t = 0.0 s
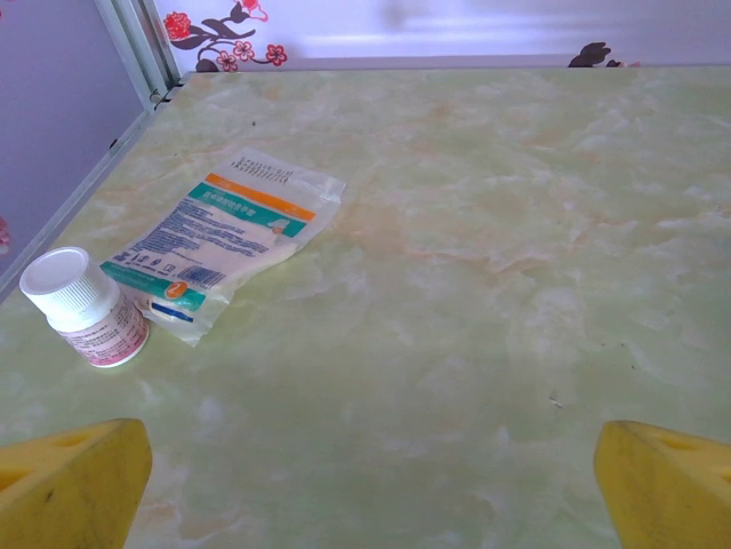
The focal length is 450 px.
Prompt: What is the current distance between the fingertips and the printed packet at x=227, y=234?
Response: Approx. 17 cm.

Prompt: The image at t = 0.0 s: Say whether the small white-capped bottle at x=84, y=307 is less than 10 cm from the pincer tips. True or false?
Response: False.

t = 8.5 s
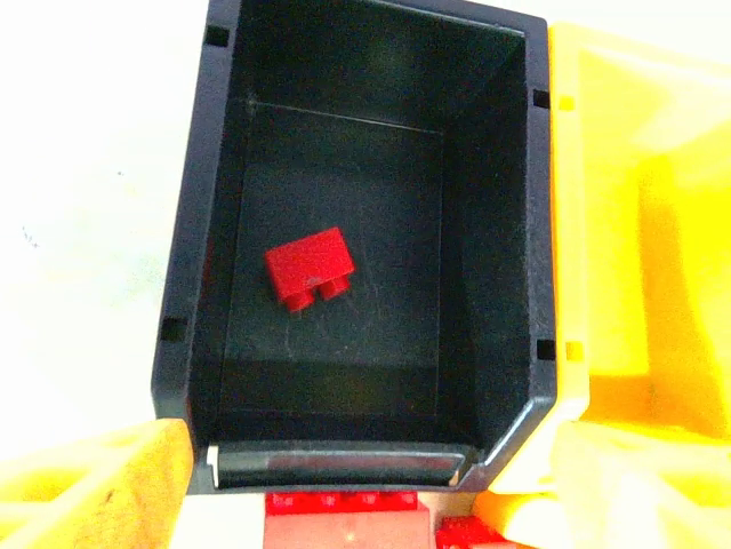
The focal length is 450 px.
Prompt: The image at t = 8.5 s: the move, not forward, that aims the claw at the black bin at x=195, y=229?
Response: Left by 5 cm, then up by 2 cm.

